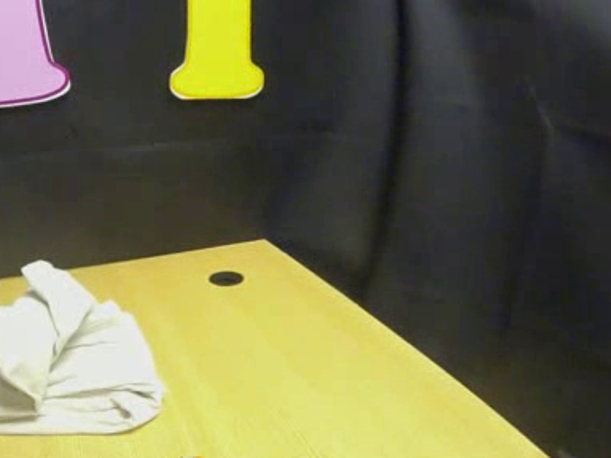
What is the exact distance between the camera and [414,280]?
3.216ft

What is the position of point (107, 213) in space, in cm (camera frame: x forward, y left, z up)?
(77.6, 31.7, 2.9)

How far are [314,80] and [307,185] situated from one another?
21.8 cm

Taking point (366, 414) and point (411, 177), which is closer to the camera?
point (366, 414)

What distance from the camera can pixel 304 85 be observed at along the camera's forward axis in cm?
88.3

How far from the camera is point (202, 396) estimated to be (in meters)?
0.509

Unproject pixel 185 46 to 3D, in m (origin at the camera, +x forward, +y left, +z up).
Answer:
(0.735, 0.160, 0.317)

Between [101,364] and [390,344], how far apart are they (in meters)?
0.365

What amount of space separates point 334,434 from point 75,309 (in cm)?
31.2

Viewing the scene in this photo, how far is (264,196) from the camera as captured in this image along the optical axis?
94.1 cm

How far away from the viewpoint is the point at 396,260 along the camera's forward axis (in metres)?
0.990

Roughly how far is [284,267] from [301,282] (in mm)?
61

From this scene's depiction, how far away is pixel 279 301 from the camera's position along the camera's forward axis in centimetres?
74.6

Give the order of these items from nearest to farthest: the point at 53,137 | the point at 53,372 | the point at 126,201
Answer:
the point at 53,372 → the point at 53,137 → the point at 126,201

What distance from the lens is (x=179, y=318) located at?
668 millimetres

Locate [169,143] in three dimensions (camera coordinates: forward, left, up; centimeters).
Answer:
(78.5, 21.1, 15.4)

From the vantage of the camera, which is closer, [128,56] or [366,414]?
[366,414]

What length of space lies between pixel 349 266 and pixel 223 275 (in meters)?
0.298

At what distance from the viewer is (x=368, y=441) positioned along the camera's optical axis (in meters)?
0.463

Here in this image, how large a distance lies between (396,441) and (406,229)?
562 mm

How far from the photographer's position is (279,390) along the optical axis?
536mm

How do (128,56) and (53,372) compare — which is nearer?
(53,372)

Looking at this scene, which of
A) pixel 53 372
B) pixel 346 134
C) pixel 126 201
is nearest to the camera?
pixel 53 372
